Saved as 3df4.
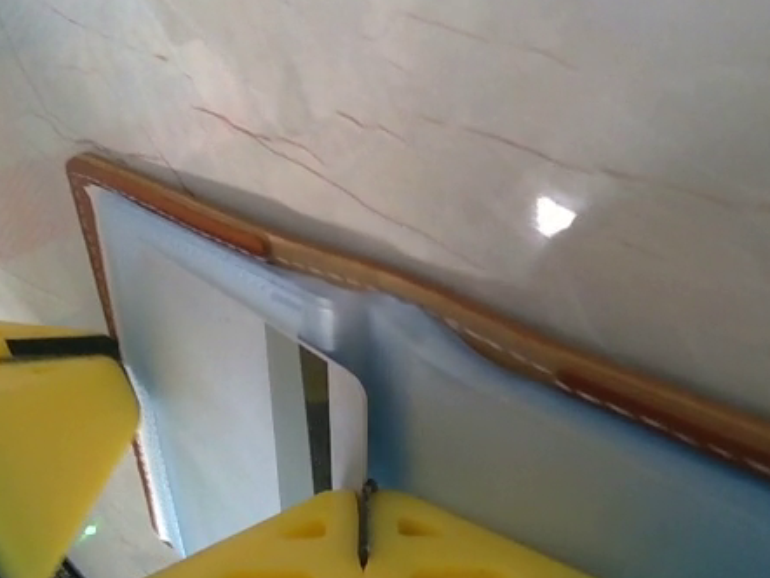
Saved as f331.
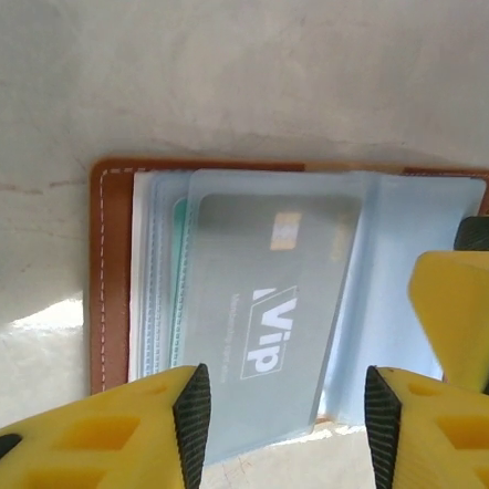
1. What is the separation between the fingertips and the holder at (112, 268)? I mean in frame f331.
About 5 centimetres
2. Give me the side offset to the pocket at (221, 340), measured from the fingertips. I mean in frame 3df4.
Left 2 centimetres
